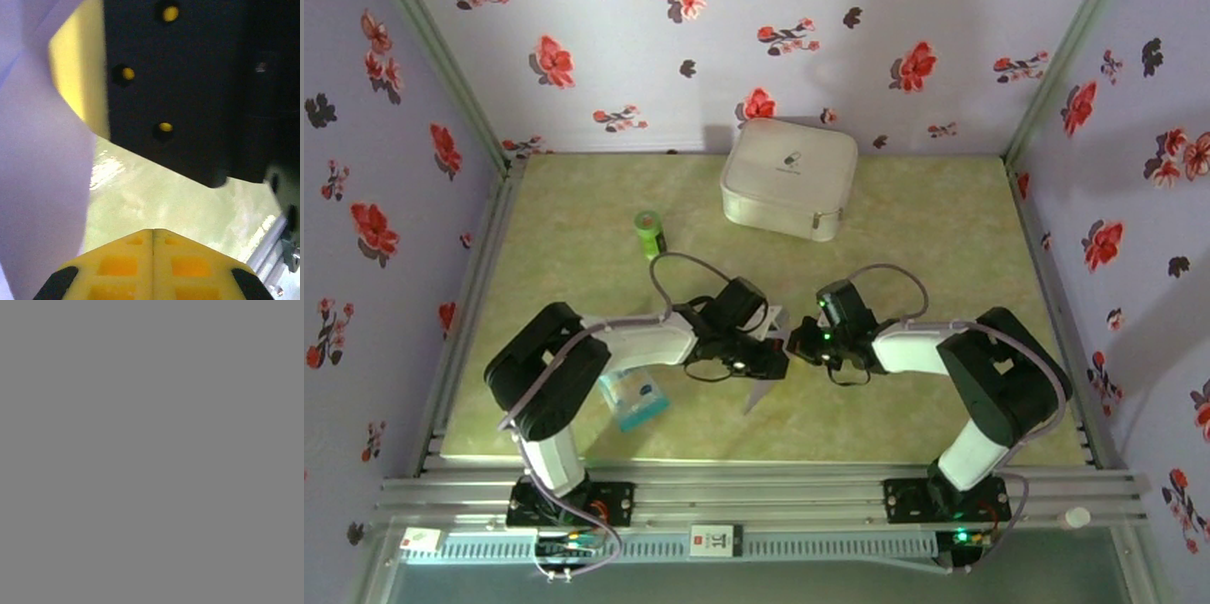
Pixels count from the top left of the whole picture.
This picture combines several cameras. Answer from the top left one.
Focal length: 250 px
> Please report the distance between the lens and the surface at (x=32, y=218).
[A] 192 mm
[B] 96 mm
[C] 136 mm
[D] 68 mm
B
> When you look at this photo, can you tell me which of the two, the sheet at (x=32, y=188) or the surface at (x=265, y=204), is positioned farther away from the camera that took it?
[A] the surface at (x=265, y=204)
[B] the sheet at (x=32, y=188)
A
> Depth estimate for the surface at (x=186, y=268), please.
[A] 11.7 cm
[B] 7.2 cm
B
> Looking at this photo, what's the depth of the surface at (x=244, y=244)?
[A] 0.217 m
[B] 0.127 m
A
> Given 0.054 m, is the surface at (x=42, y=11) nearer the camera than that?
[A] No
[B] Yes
A
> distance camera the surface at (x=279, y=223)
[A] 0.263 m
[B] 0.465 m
A
